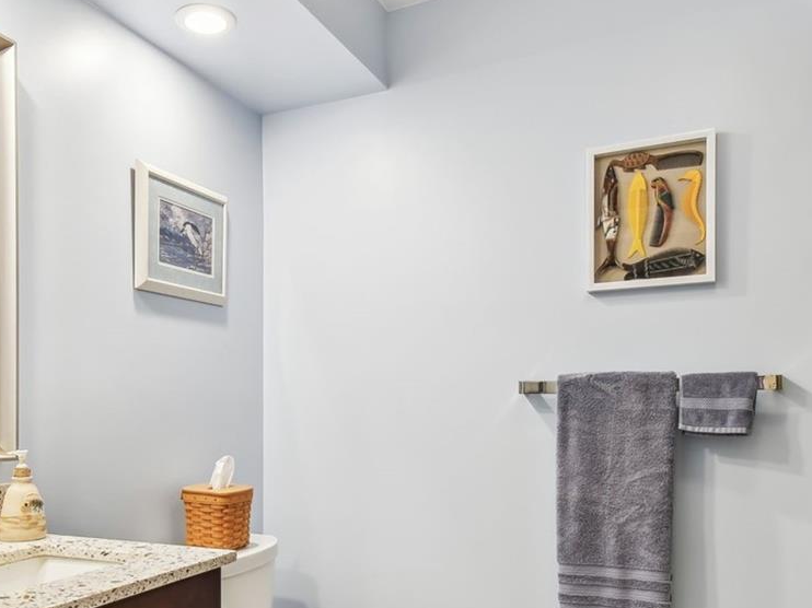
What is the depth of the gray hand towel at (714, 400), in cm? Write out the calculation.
Endpoints: (678, 390), (761, 390)
True span ≈ 19.8 cm
Span in the image = 761 − 678 = 83 px
Focal length ≈ 790 px
Depth = focal length × true span / span in the image = 790 × 19.8 / 83 = 188.5 cm
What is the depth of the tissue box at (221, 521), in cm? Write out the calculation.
Endpoints: (180, 497), (253, 497)
True span ≈ 19.0 cm
Span in the image = 253 − 180 = 73 px
Depth = focal length × true span / span in the image = 790 × 19.0 / 73 = 205.6 cm
